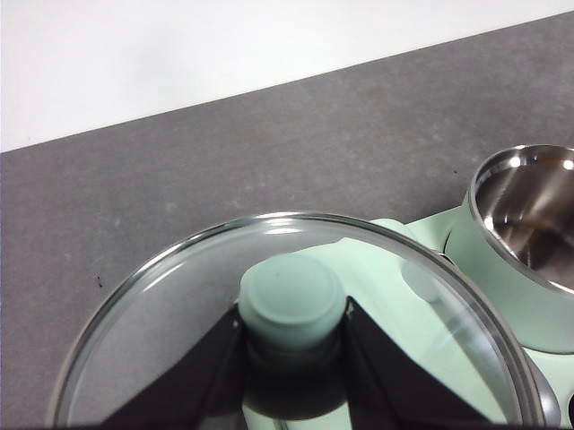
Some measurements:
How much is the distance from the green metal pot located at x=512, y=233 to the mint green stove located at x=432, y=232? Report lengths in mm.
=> 75 mm
